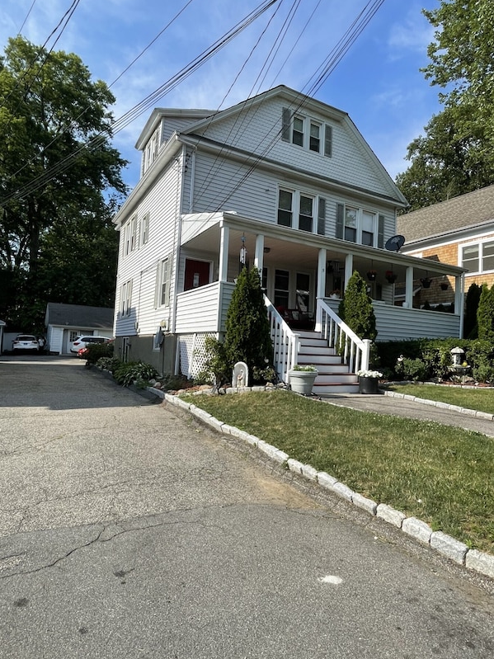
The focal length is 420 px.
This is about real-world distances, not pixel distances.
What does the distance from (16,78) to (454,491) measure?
38.5 metres

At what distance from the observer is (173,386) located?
1036 cm

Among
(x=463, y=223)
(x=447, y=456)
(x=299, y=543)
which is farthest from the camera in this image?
(x=463, y=223)

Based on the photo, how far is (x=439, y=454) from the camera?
4762mm

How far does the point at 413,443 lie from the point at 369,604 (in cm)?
311

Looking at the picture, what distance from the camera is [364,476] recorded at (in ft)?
13.7

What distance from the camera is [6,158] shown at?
30.6 m

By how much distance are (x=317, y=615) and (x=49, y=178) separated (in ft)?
124

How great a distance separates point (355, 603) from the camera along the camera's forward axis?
240cm

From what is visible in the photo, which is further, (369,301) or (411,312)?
(411,312)

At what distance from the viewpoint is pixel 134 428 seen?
21.4ft

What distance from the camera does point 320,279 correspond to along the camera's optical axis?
11.7m

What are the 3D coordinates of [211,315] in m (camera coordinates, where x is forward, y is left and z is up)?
(10.25, 0.86, 0.34)

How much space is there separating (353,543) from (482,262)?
17634 millimetres

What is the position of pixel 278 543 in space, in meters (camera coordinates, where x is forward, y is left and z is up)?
(3.08, -0.23, -1.57)

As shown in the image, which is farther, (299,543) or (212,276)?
(212,276)

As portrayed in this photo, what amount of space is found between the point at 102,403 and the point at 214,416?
120 inches

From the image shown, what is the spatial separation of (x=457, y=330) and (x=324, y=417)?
9852mm

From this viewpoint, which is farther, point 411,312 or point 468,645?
point 411,312

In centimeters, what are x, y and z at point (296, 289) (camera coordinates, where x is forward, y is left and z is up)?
(1516, -178, 143)

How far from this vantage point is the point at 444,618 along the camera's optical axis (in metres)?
2.31

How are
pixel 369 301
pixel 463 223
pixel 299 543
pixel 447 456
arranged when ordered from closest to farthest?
pixel 299 543 < pixel 447 456 < pixel 369 301 < pixel 463 223

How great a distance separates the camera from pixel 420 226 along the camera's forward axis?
2168 cm
